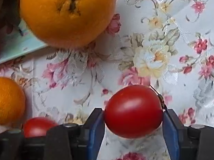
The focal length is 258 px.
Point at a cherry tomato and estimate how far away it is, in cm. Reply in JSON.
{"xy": [133, 111], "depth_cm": 12.9}
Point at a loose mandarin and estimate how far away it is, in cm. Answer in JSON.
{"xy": [2, 100], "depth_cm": 18.5}
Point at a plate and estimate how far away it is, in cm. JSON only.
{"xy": [8, 47], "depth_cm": 21.7}
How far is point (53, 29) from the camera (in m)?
0.15
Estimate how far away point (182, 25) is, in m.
0.21
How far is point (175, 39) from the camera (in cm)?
20.8
